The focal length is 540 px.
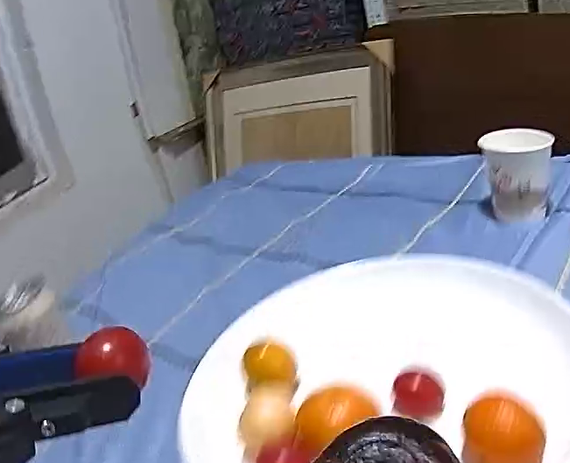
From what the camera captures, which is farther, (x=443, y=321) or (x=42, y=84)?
(x=42, y=84)

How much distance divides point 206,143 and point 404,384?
1660 millimetres

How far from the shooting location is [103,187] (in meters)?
1.579

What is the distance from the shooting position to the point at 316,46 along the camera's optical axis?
5.315ft

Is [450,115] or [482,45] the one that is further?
[450,115]

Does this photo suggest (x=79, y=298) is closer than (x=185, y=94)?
Yes

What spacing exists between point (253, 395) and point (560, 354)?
0.187 metres

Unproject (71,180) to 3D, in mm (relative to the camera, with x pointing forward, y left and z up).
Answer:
(1503, 628, 172)

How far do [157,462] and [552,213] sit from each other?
0.433 m

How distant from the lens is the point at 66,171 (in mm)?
1495

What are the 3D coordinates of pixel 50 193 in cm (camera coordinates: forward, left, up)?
(146.3, 67.9, 13.7)

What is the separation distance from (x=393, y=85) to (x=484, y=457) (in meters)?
1.320

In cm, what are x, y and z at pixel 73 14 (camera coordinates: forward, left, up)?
(142.3, 63.6, 66.2)

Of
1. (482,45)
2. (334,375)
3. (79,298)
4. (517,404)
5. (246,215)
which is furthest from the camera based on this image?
(482,45)

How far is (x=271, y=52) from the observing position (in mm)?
1724

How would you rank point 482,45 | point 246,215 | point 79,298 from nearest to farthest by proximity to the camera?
point 79,298 → point 246,215 → point 482,45

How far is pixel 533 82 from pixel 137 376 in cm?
129.0

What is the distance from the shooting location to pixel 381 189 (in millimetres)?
654

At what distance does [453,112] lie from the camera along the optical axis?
1361 millimetres

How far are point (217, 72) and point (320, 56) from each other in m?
0.403

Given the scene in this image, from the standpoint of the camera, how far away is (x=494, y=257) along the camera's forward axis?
0.457 metres

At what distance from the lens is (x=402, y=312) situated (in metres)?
0.388

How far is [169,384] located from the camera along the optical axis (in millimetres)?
407
